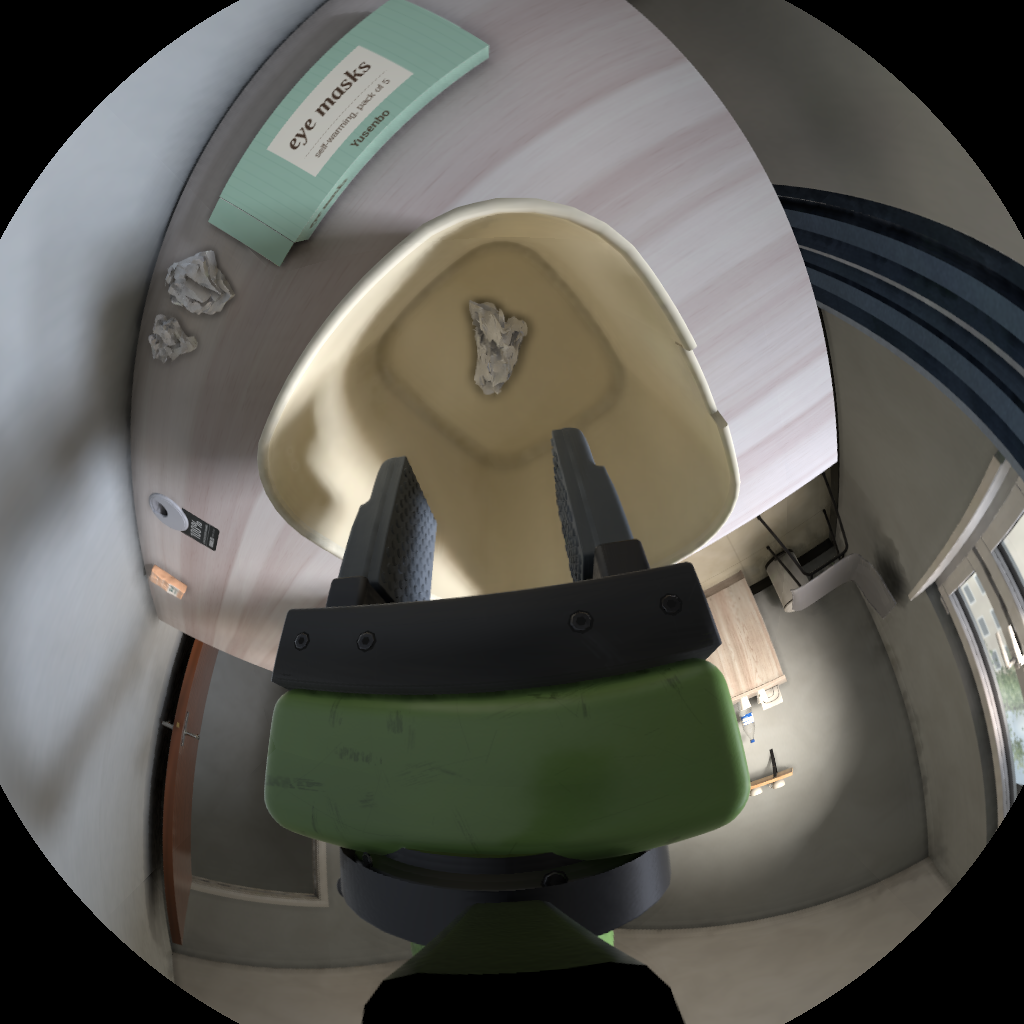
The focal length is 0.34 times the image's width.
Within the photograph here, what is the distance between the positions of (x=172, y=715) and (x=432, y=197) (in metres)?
2.428

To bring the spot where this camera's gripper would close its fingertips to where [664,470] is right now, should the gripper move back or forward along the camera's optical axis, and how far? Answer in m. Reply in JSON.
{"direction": "forward", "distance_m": 0.050}

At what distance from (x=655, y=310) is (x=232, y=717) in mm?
3713

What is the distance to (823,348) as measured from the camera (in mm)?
191

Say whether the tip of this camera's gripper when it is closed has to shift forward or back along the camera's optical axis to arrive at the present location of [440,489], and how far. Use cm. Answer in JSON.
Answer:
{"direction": "forward", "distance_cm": 8.4}

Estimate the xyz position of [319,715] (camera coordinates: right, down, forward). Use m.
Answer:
(-0.038, 0.040, 0.053)

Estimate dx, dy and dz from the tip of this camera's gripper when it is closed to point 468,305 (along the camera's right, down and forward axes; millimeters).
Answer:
(-16, -110, 49)

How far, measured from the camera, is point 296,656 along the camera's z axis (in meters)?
0.063

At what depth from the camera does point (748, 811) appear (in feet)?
4.354

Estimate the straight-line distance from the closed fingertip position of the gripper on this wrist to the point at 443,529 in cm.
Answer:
8.0

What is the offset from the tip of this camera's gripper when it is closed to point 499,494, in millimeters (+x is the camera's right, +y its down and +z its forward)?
(0, -1, 119)

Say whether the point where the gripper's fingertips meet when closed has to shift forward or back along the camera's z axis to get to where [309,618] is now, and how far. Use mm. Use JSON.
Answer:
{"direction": "back", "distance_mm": 61}

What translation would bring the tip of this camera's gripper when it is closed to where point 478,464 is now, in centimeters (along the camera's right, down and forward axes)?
(-1.6, -2.4, 12.6)

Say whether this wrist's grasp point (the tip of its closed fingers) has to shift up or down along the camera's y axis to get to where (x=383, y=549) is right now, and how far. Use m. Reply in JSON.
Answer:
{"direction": "down", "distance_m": 0.022}

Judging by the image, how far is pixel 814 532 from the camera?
1.765 m

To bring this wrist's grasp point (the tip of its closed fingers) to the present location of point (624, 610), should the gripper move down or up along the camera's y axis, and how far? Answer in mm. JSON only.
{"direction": "down", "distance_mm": 30}

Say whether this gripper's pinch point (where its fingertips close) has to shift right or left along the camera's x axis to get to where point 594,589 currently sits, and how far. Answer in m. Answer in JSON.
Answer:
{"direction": "right", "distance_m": 0.025}

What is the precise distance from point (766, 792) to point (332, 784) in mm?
2799

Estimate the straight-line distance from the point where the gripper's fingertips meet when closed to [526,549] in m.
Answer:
0.101

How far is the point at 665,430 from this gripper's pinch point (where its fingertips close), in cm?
11.1
